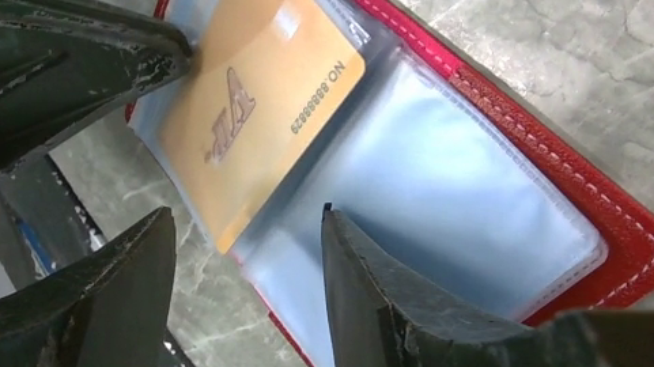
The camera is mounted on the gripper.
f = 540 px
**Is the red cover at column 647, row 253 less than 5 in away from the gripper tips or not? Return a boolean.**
True

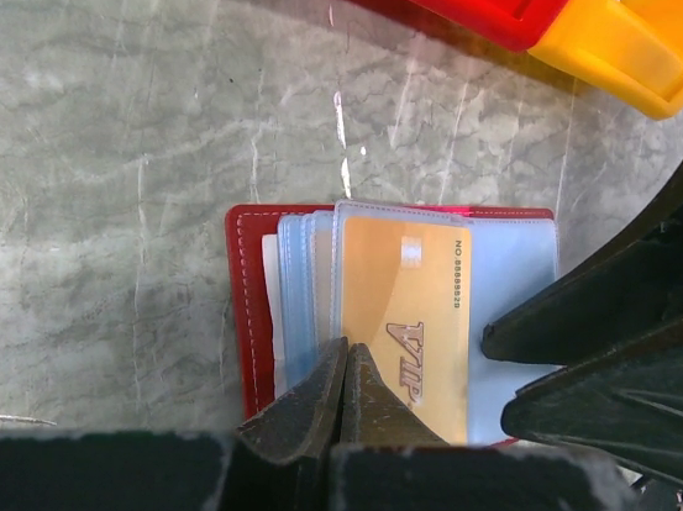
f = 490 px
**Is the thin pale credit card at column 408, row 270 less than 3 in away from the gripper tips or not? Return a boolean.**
True

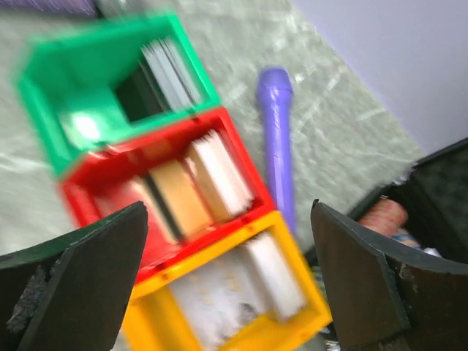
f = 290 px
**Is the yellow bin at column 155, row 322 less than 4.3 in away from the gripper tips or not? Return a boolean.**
False

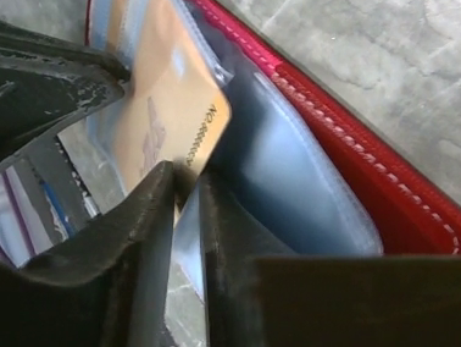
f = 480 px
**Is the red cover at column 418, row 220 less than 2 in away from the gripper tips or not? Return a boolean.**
False

